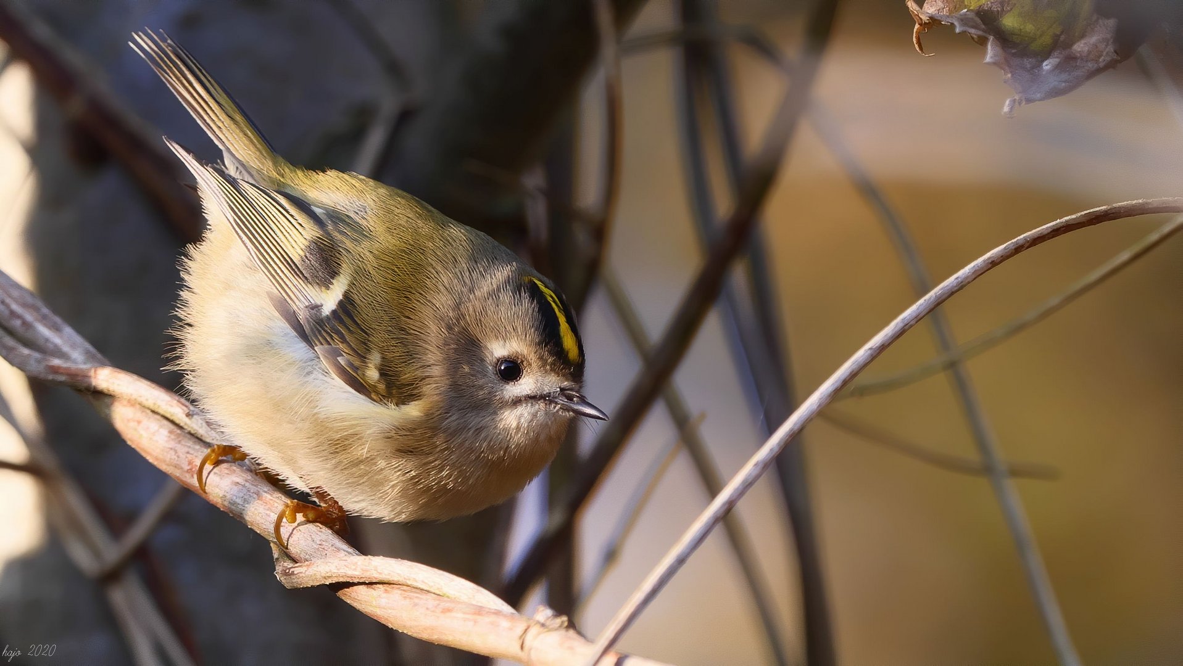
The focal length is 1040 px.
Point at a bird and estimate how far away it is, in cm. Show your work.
Location: (361, 332)
Edge pixels: (130, 44), (524, 484)
Apparent span = √((524 − 130)² + (484 − 44)²) = 591 px
True span ≈ 8.2 cm
Distance from the camera = focal length × true span / apparent span = 1040 × 8.2 / 591 = 14.4 cm
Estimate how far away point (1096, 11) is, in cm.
10.2
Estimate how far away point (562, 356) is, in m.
0.144
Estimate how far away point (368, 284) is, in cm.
14.8
